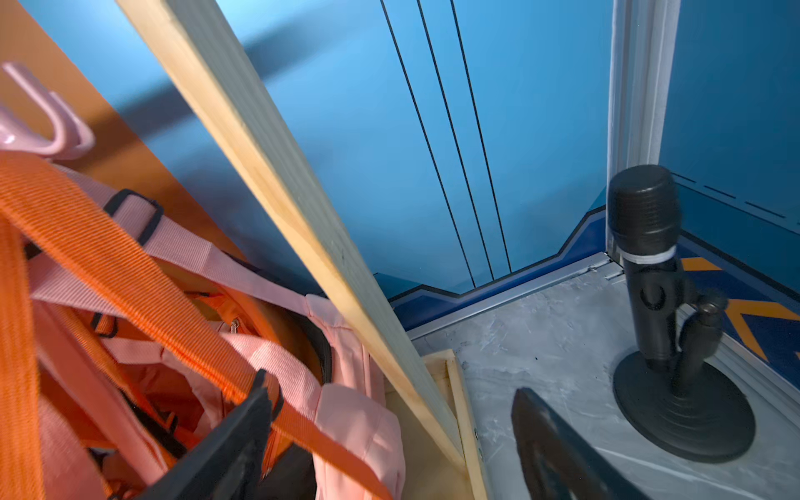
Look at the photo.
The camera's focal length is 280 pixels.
<question>Gripper-to-orange strap at column 76, row 231 alignment offset, please. Answer in cm.</question>
<answer>Left: 13.3 cm / up: 4.0 cm</answer>
<question>How far must you still advance to be level with the pink strap at column 65, row 360? Answer in cm.</question>
<answer>6.2 cm</answer>
<question>How far in front of the end effector tip, along its axis, is the orange strap at column 76, row 231? Answer in cm.</question>
<answer>4.3 cm</answer>
